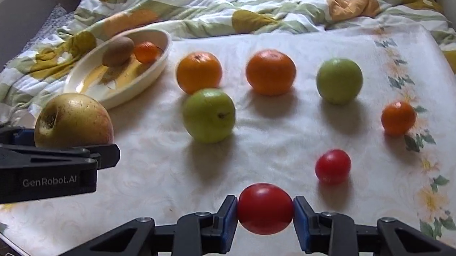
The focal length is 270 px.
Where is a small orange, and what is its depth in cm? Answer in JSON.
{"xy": [198, 72], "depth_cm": 29.9}
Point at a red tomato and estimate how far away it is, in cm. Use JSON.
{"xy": [264, 207], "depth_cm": 12.9}
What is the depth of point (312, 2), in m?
0.769
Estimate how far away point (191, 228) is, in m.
0.087
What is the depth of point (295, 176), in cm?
24.0
